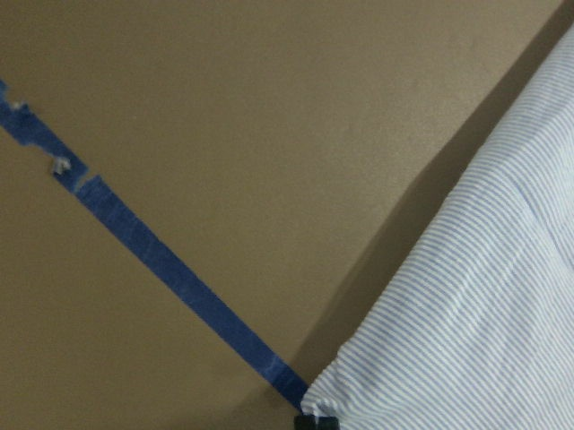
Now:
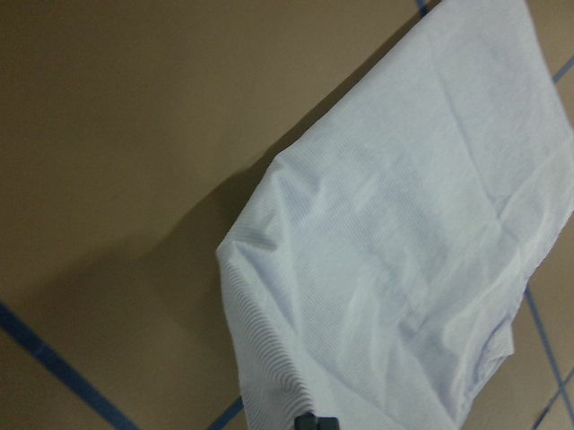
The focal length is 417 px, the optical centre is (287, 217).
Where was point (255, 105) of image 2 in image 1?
[460, 34]
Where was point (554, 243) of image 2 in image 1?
out of view
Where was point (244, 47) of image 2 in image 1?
out of view
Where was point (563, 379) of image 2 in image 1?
out of view
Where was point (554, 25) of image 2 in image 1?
out of view
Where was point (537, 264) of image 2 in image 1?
out of view
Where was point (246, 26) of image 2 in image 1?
out of view
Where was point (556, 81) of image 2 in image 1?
out of view
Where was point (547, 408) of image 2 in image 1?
out of view
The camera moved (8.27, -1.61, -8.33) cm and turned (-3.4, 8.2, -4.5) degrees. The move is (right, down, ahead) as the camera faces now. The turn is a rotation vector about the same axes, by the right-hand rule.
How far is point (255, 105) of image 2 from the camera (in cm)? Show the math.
In image 1: (460, 34)
Lens distortion: small
Without the rotation = (460, 34) rotated by (3.4, -8.2, 4.5) degrees = (411, 25)
Shift in x = 411 − 255 = 156 px
Pixels from centre = 411 − 287 = 124 px
Depth = (focal length × move right − pixels from centre × move ahead) ÷ shift = (417 × 8.27 − 124 × (-8.33)) ÷ 156 = (3448.59 − (-1032.92)) ÷ 156 = 4481.51 ÷ 156 = 28.7 cm
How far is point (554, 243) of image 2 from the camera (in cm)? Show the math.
In image 1: out of view, so can't triangulate
Depth ≈ 46.9 cm
